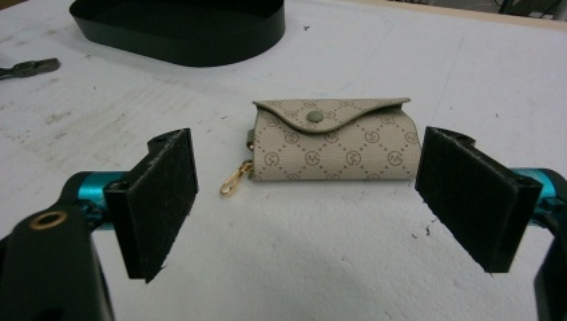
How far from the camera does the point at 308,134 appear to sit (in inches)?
6.97

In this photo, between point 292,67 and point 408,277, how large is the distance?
0.206m

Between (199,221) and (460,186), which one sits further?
(199,221)

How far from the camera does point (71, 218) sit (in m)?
0.063

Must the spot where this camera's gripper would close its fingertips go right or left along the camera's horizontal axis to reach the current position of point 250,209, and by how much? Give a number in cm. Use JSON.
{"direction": "left", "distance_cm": 2.8}

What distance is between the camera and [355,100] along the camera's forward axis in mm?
194

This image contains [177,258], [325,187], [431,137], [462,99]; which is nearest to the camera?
[431,137]

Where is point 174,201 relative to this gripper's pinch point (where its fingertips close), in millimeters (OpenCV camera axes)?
(-42, 4, -23)

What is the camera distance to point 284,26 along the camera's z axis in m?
0.316

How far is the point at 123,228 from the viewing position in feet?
0.228

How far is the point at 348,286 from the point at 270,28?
0.251 metres

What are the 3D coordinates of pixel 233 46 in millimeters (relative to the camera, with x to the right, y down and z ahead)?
(-47, -110, 277)

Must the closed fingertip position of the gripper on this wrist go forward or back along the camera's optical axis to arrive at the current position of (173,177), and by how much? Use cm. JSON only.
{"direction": "back", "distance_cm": 2.3}

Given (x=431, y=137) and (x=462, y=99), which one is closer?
(x=431, y=137)

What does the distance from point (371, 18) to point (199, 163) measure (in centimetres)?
26.7

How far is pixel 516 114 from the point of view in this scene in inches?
8.43

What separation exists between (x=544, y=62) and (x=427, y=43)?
98 millimetres

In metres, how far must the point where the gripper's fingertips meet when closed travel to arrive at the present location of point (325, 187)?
0.072

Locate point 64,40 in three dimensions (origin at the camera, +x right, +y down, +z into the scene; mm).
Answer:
(-279, -155, 370)

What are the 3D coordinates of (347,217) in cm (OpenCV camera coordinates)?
(3.7, 3.2, 16.7)

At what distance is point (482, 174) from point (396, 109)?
5.10 inches

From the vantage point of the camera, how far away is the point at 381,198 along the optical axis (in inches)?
6.85

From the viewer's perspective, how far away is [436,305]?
5.22 inches

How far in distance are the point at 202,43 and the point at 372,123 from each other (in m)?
0.182

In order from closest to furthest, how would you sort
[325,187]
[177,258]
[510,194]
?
[510,194]
[177,258]
[325,187]

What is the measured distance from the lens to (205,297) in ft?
0.468
